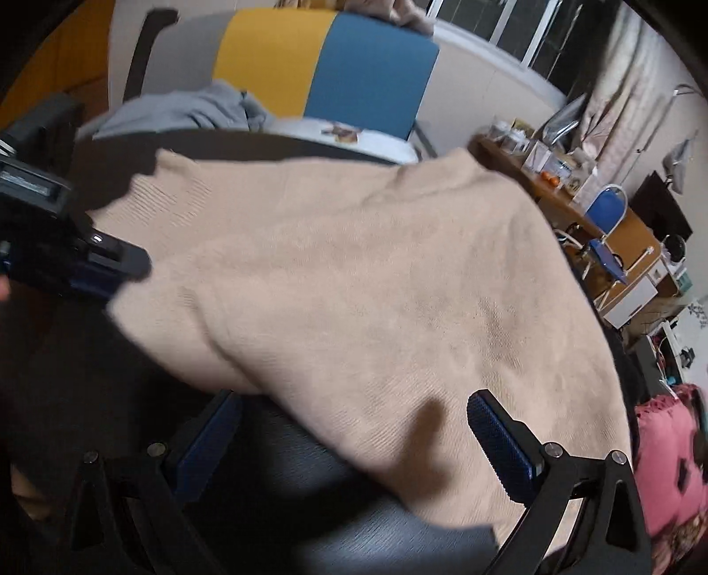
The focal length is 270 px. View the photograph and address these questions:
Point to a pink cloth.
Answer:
(668,451)

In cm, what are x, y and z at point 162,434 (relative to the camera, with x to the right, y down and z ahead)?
(-10.4, 6.9, 11.0)

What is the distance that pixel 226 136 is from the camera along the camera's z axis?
1.128ft

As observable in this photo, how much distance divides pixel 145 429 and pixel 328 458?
4.16 inches

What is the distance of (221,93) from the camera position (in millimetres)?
578

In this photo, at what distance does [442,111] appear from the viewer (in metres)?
0.94

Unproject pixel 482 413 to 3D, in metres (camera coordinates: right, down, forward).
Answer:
(0.051, 0.042, 0.094)

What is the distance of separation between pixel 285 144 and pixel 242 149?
2.75 inches

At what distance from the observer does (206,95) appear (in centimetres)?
55.3

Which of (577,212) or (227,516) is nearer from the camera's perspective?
(227,516)

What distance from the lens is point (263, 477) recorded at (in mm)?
115

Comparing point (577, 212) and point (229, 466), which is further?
point (577, 212)

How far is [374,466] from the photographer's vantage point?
122mm

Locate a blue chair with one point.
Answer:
(610,212)

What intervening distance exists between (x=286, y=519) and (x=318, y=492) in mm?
23

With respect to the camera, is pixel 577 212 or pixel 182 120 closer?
pixel 182 120

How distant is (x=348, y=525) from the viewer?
0.359 feet

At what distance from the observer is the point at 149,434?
0.11 meters

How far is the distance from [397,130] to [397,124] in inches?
0.98
